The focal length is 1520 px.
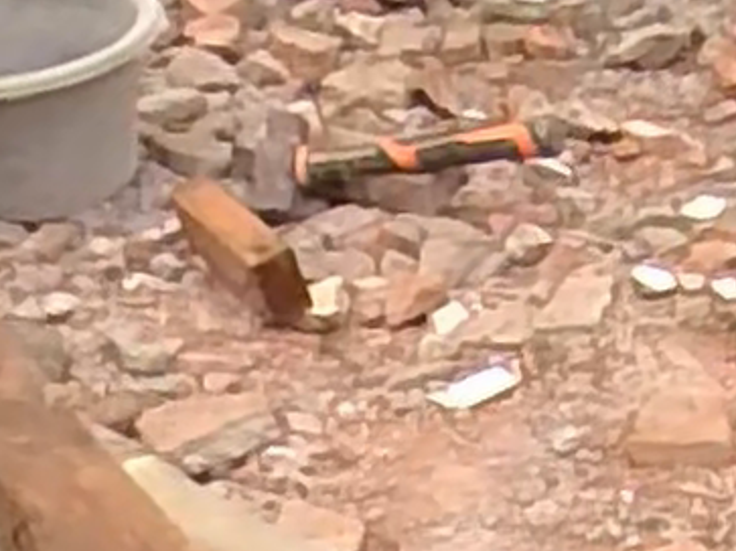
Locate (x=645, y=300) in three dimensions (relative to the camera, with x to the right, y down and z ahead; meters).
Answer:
(0.208, 0.019, 1.127)

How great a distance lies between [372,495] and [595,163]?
520 millimetres

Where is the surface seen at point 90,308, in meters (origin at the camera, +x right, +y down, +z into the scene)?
(-0.217, 0.026, 1.213)

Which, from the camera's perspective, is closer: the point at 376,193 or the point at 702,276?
the point at 702,276

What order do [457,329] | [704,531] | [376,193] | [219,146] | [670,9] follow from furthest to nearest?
1. [670,9]
2. [219,146]
3. [376,193]
4. [457,329]
5. [704,531]

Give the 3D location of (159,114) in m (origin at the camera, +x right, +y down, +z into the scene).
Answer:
(-0.208, -0.161, 1.541)

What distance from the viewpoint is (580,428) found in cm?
99.4

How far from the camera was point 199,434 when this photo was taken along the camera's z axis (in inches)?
39.77

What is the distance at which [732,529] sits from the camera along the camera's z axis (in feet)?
2.92

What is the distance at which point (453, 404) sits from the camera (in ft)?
3.45

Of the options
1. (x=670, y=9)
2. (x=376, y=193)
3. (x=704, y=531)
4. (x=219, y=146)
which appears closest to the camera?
(x=704, y=531)

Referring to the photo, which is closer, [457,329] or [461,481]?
[461,481]

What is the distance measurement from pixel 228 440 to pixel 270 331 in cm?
16.6

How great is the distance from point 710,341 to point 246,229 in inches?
14.00

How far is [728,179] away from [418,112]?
1.105ft

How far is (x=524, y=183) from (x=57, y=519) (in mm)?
712

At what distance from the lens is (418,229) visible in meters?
1.28

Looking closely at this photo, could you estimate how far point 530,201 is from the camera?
132.6cm

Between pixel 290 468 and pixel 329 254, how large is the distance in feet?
0.94

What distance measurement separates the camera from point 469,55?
1.62 metres

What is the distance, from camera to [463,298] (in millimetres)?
1182

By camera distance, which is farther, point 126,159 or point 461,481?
point 126,159

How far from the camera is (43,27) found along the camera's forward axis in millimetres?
1481
